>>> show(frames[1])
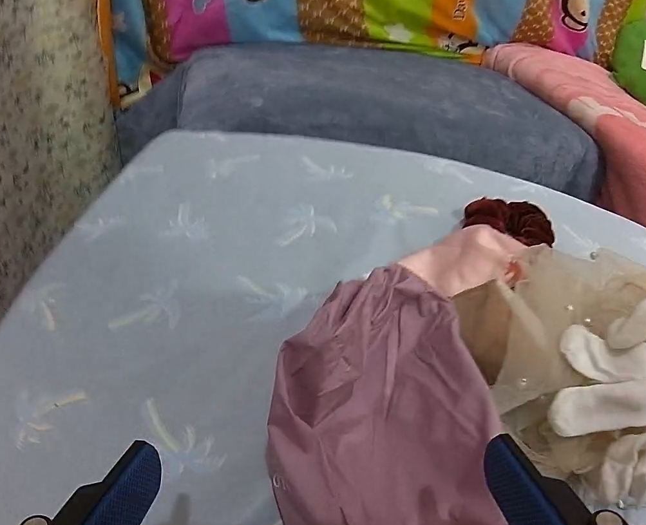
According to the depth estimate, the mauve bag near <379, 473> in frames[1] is 13.2 centimetres from the camera.
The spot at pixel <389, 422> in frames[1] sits 14.6 centimetres from the camera.
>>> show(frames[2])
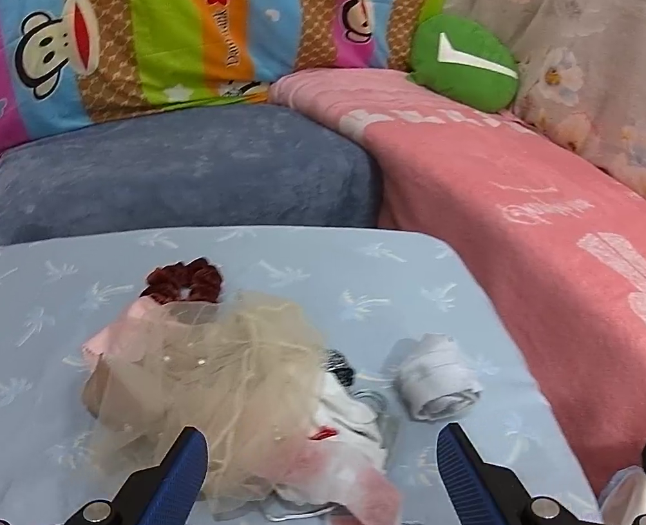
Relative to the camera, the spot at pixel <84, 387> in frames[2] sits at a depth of 26.2 centimetres.
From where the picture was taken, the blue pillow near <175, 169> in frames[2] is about 60.8 centimetres away.
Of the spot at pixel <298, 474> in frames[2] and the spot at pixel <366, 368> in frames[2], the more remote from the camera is the spot at pixel <366, 368> in frames[2].
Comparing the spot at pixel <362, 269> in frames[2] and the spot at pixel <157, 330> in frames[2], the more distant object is the spot at pixel <362, 269> in frames[2].
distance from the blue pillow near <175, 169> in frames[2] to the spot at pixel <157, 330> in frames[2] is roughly 41.9 centimetres
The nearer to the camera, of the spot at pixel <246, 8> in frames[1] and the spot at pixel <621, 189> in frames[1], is the spot at pixel <621, 189> in frames[1].
